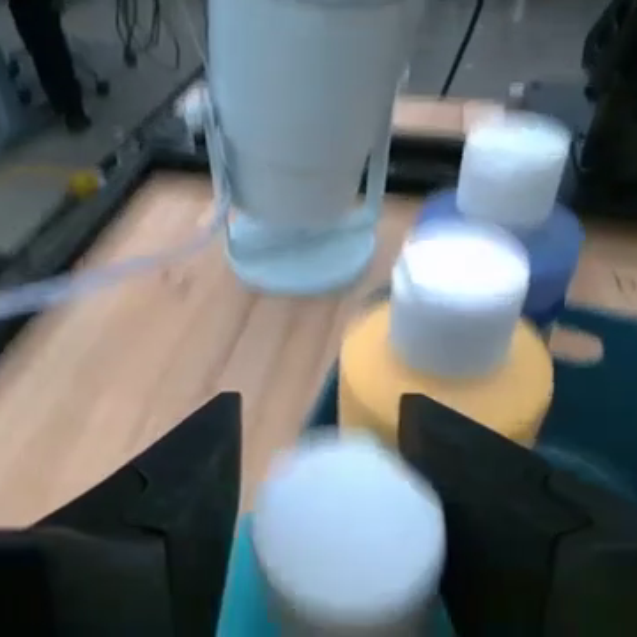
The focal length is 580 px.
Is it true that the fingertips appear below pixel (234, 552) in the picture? Nope.
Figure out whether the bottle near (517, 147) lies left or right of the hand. right
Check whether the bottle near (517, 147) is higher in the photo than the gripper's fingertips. Yep.
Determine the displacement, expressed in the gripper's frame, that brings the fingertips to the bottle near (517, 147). Right 5.6 cm / up 4.7 cm / forward 6.5 cm.
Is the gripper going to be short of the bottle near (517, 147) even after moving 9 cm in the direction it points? Nope.
